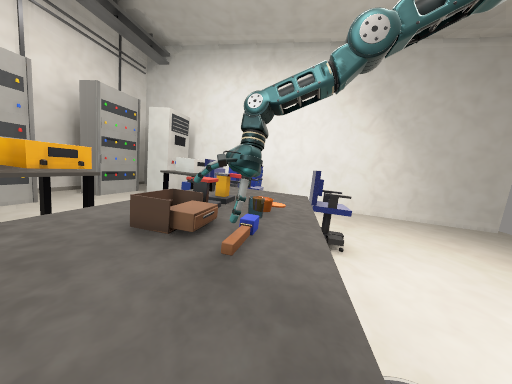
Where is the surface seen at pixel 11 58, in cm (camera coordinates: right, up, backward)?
(-333.2, 181.9, -257.0)

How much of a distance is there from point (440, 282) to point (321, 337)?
7.995 feet

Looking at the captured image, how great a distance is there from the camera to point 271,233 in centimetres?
58.3

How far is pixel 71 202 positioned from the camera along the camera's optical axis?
3192 mm

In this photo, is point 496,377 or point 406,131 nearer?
point 496,377

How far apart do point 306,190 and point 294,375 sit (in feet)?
16.60

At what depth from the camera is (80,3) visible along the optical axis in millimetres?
3534

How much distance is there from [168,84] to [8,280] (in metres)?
6.63

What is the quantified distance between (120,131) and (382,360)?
531.6cm

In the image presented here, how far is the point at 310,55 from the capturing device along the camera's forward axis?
469.4 centimetres

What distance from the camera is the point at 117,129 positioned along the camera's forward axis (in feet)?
13.40

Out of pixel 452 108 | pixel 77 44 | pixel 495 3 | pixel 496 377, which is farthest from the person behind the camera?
pixel 452 108

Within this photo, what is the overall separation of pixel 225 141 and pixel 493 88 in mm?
6141

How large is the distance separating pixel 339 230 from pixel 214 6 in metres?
5.08

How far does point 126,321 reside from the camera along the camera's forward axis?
22.5 centimetres

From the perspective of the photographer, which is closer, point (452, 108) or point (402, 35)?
point (402, 35)

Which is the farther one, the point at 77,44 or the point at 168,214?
the point at 77,44

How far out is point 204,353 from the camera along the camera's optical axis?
19.7cm

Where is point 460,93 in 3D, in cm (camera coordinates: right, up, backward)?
(449.9, 216.7, -414.9)

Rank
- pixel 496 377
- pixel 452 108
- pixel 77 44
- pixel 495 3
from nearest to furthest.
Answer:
pixel 495 3, pixel 496 377, pixel 77 44, pixel 452 108

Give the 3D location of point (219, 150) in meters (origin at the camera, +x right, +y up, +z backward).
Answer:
(-1.056, 1.201, -5.458)

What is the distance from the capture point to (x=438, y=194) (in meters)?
4.44

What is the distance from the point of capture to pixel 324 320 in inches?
10.19
